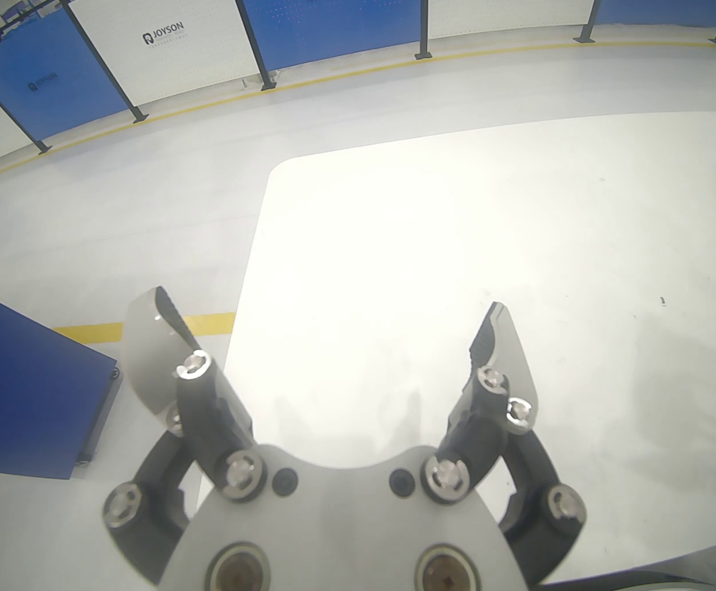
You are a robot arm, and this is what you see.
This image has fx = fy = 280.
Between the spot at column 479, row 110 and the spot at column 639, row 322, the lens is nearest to the spot at column 639, row 322.
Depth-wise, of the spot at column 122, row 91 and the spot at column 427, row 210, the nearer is the spot at column 427, row 210.
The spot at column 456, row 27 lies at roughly 7.4 feet from the camera.
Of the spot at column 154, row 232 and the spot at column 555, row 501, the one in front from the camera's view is the spot at column 555, row 501.
